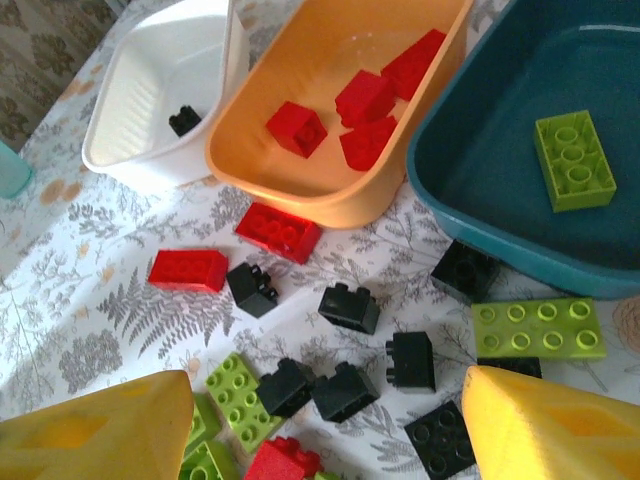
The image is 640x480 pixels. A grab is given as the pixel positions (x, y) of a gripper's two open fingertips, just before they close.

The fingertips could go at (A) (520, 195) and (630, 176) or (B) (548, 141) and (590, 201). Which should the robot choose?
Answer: A

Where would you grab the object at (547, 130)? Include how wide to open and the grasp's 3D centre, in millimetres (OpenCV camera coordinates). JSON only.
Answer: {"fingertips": [[524, 177], [615, 162]], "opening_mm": 55, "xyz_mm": [166, -47, 263]}

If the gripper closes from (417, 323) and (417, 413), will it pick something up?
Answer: Yes

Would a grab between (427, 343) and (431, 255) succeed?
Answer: No

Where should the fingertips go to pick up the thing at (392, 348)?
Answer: [[381, 345], [451, 389]]

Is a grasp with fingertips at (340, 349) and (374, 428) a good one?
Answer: Yes

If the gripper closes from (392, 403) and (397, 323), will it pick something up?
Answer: No

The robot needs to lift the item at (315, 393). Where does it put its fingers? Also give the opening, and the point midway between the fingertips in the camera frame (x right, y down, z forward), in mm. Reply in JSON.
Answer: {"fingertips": [[346, 442], [348, 349]], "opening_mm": 56, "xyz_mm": [16, 98, 248]}

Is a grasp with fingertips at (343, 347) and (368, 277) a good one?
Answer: Yes

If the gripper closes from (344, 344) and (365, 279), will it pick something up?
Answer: Yes

